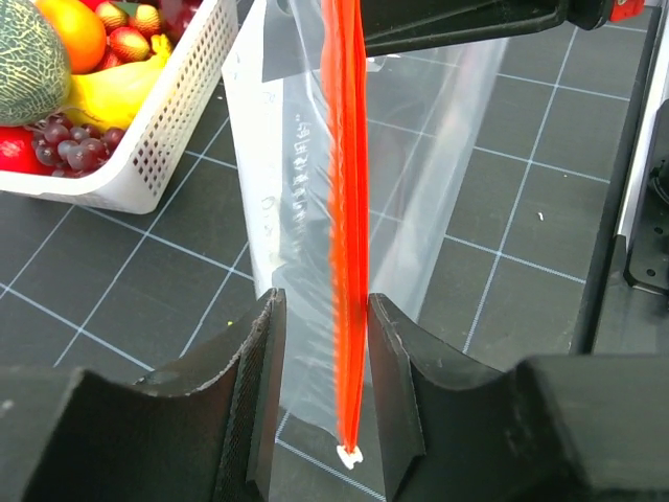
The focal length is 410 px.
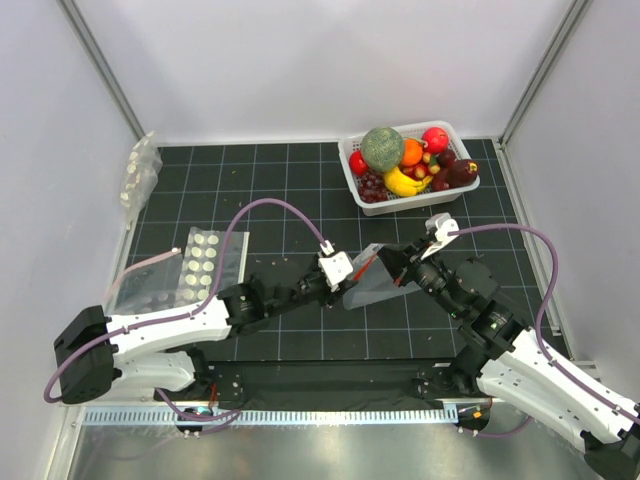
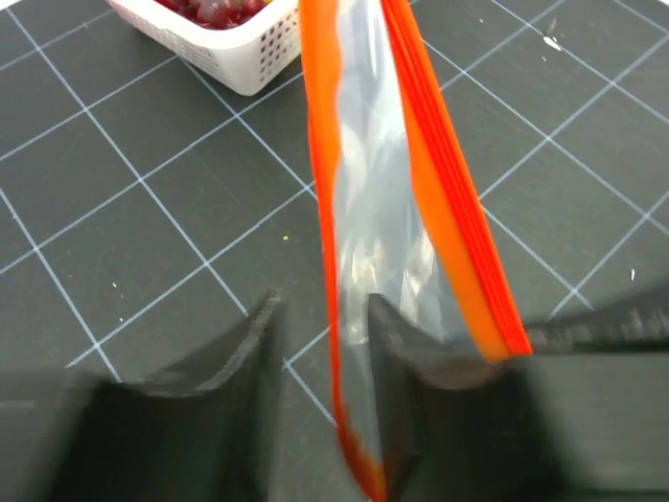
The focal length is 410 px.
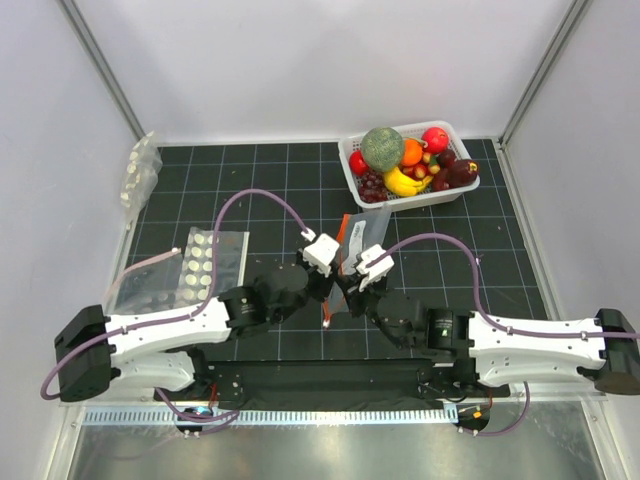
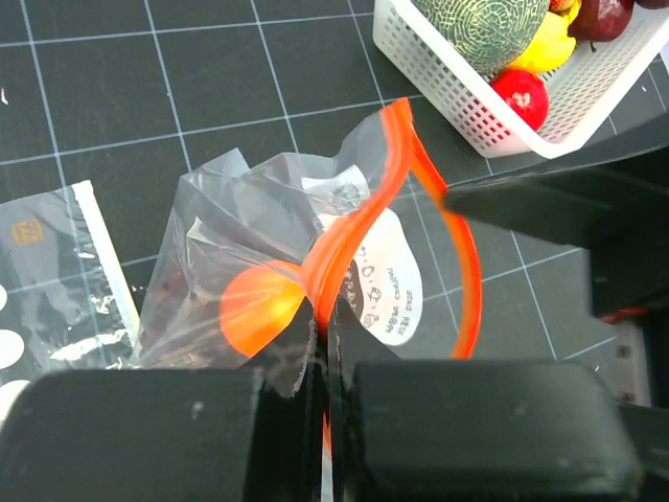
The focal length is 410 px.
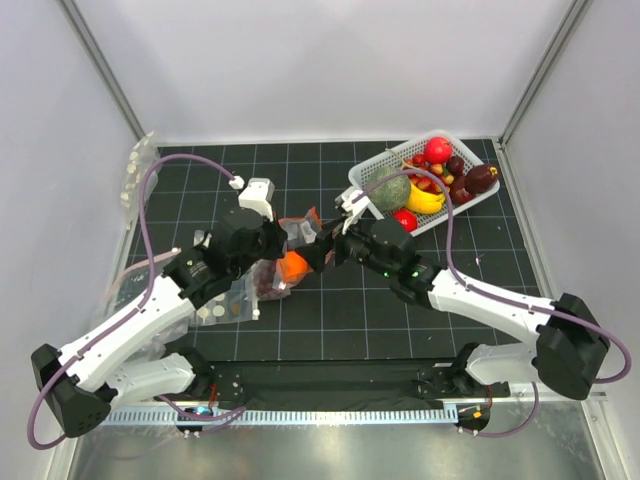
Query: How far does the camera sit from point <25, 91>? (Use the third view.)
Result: 41.3 centimeters
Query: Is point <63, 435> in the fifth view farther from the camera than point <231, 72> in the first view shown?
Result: no
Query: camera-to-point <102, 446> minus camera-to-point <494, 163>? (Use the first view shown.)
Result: -35.3 centimeters
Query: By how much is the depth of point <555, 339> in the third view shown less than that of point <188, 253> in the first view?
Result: 31.3 centimeters
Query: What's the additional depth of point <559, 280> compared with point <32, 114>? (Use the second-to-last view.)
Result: 11.0 centimeters
